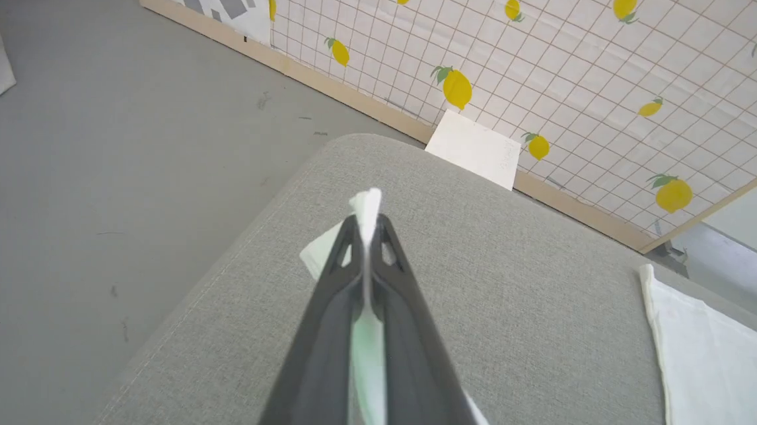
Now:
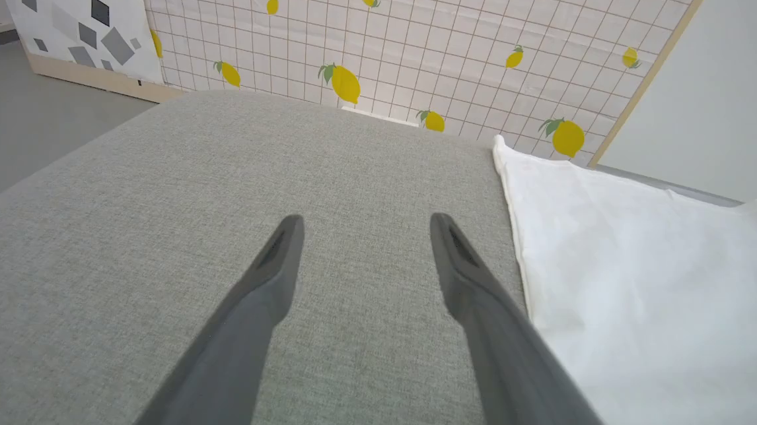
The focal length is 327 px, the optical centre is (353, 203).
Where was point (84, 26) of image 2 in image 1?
out of view
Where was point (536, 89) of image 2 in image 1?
[661, 143]
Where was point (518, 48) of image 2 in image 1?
[658, 99]
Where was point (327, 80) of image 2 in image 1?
[439, 81]
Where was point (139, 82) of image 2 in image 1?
[244, 39]
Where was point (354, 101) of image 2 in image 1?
[460, 106]
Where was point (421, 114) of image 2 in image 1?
[528, 136]
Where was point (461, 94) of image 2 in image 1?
[578, 127]
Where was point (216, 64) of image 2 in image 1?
[328, 40]
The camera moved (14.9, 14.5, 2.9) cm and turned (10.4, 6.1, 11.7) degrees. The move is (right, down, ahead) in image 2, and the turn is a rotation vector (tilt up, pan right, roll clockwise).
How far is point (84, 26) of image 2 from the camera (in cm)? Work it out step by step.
In image 1: out of view, so can't triangulate
Estimated depth ~ 94.2 cm
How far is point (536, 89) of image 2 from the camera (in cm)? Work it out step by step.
In image 1: (661, 143)
Lens distortion: too large to triangulate
Estimated depth ~ 77.5 cm
